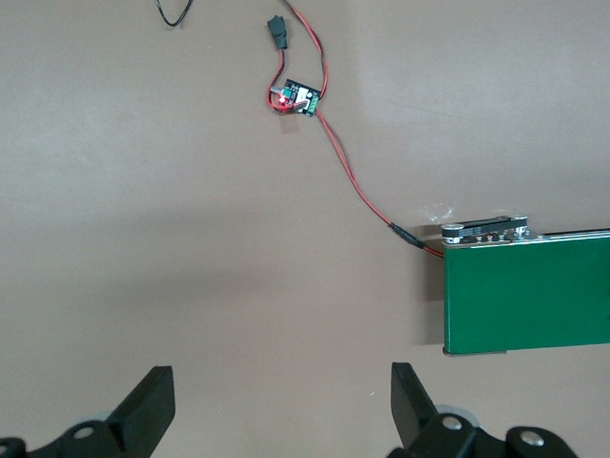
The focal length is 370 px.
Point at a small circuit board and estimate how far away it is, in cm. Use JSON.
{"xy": [297, 94], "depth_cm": 49.1}
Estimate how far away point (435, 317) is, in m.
0.563
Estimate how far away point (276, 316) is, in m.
0.566
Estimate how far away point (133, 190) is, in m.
0.527
